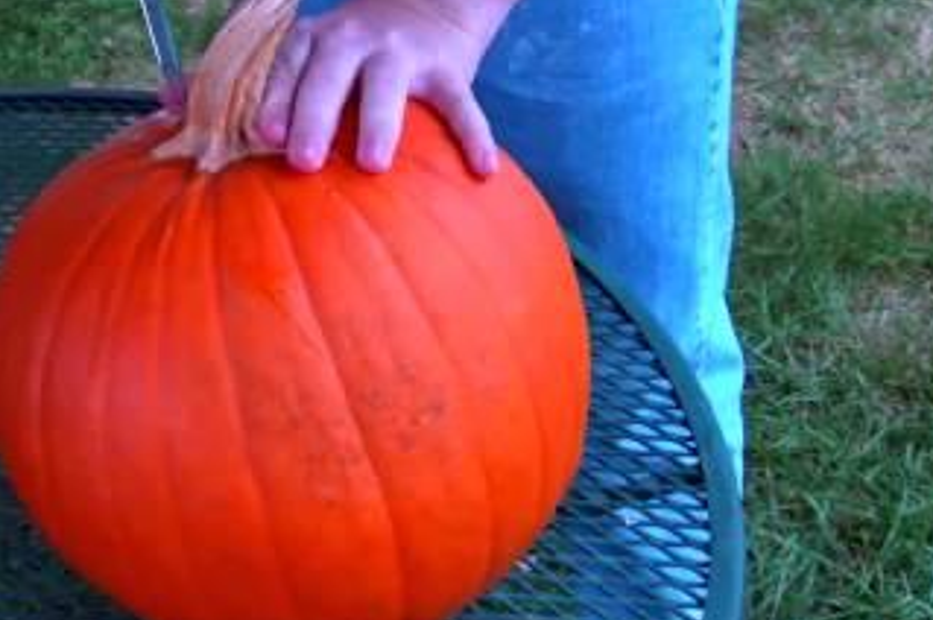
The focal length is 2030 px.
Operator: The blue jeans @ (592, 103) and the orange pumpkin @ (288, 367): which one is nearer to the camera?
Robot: The orange pumpkin is in front.
